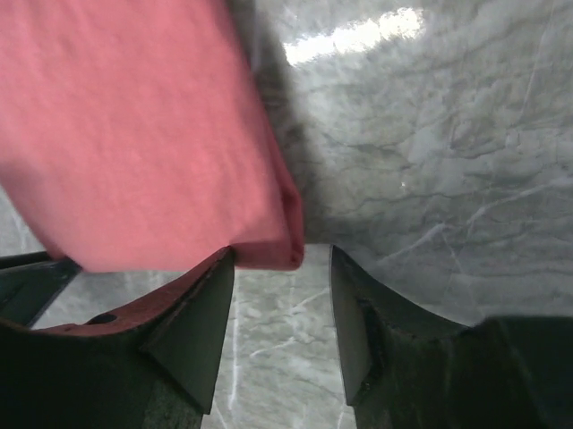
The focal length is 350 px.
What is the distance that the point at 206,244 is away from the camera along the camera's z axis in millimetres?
170

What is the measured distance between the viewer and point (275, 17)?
12.3cm

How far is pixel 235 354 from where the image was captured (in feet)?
0.74

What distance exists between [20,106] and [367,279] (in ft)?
0.72

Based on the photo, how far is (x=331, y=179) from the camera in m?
0.14

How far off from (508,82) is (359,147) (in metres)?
0.05

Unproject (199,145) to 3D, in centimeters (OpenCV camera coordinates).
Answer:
(-4.0, -2.9, 14.9)

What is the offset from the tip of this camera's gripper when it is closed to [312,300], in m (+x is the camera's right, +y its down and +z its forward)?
(0.015, 0.024, 0.020)

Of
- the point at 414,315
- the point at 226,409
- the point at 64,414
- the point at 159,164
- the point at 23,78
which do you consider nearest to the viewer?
the point at 64,414

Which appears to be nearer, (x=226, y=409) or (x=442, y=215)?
(x=442, y=215)

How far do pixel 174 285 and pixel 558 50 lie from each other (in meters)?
0.12

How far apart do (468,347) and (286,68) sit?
0.379ft

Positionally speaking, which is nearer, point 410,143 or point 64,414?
point 64,414

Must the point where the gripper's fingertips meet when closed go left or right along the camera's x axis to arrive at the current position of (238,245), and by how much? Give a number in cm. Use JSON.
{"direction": "left", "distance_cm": 1.9}

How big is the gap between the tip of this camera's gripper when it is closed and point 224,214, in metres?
0.03

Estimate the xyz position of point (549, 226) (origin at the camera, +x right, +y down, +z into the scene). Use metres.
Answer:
(0.076, 0.004, 0.104)

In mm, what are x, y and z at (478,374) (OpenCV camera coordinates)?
(19, 17, 36)

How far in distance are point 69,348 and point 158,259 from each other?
16.1 cm

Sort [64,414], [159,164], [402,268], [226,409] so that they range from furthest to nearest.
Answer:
[226,409], [159,164], [402,268], [64,414]

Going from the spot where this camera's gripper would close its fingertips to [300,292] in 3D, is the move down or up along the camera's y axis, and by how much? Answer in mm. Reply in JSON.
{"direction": "down", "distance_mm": 21}

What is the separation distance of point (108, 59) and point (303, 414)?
219 mm

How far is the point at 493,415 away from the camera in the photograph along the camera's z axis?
0.03 meters

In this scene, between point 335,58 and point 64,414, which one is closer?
point 64,414

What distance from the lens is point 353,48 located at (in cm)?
11.3

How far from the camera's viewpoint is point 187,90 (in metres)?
0.14

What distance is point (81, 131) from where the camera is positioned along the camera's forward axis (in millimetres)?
185

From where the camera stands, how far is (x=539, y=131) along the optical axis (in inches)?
3.77
